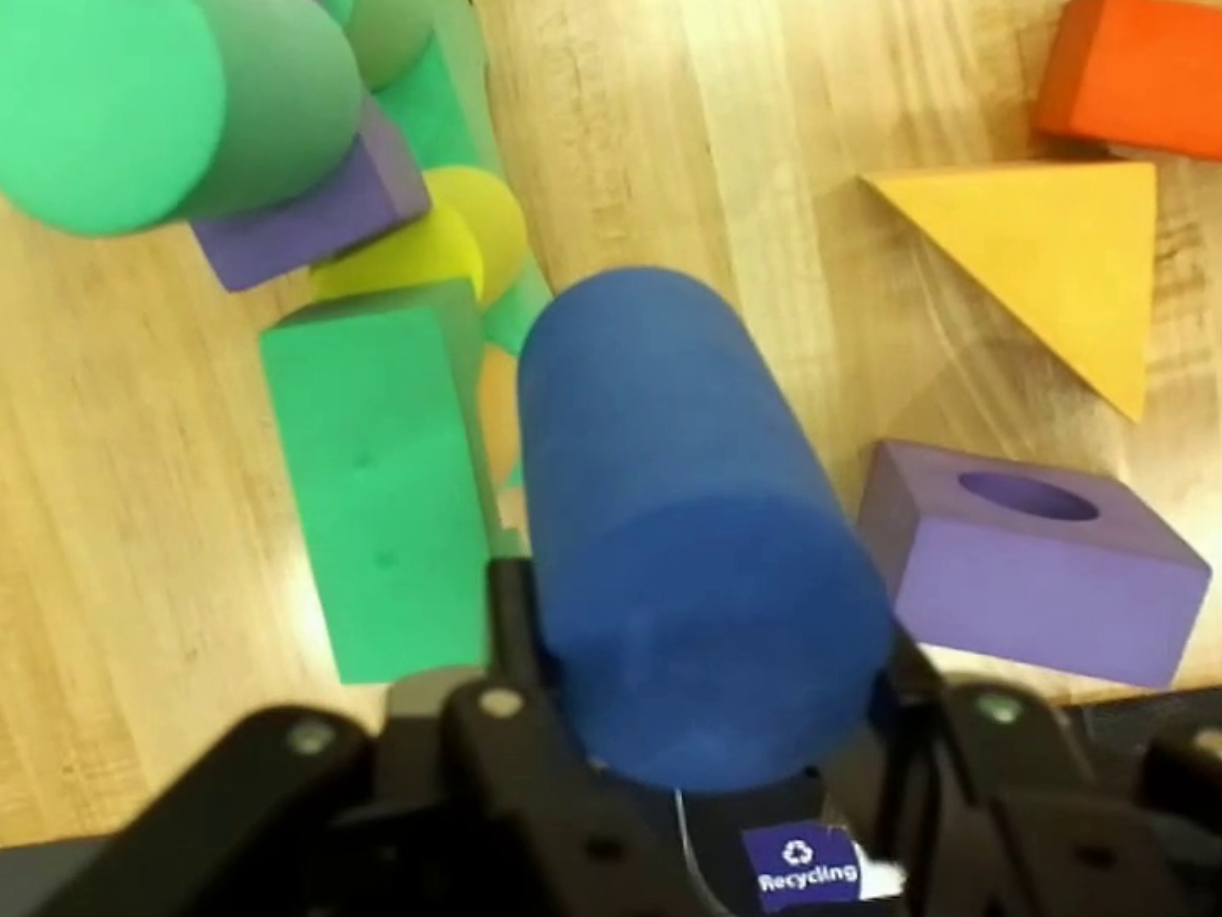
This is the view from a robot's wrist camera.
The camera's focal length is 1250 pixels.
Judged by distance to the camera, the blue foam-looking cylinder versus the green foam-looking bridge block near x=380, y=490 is closer.
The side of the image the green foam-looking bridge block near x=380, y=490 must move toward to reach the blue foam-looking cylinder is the right.
